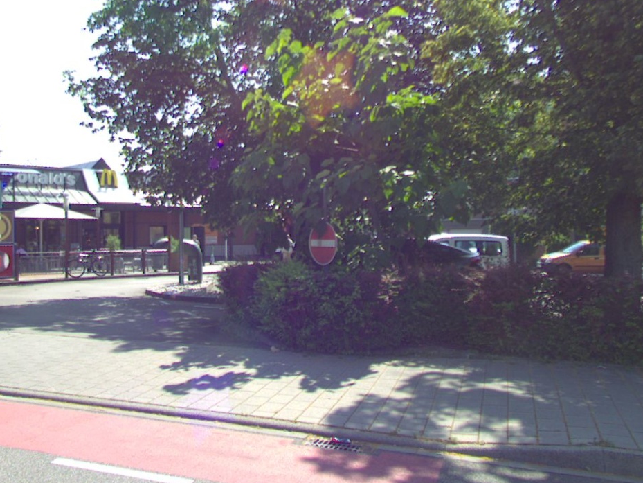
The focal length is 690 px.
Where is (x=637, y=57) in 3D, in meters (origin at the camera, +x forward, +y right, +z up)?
(8.62, 3.50, 2.04)

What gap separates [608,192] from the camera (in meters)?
9.82

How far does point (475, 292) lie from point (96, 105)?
11.9 m

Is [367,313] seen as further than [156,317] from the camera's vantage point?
No

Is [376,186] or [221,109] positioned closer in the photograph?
[376,186]

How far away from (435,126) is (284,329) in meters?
4.70

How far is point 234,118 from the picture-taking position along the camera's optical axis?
18767mm

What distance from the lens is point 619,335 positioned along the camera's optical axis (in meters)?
7.83

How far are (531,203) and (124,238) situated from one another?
32118 mm

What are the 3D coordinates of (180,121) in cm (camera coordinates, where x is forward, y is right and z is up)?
(1644, -341, 283)

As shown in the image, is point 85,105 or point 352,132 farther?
point 85,105

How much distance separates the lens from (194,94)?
1743 centimetres

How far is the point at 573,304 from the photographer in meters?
7.95

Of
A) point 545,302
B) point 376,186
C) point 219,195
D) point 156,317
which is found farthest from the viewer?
point 219,195

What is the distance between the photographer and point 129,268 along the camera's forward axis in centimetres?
3082

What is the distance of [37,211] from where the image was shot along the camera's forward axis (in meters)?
30.0

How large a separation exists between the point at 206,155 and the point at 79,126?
332cm

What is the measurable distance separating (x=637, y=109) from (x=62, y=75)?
516 inches

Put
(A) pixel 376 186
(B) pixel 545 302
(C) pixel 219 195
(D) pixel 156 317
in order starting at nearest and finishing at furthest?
(B) pixel 545 302 → (A) pixel 376 186 → (D) pixel 156 317 → (C) pixel 219 195

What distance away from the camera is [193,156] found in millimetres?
18363

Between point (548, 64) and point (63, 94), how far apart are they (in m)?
11.6

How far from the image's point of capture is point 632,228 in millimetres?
9814

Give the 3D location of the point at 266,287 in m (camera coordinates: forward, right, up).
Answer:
(9.08, -0.75, -0.59)
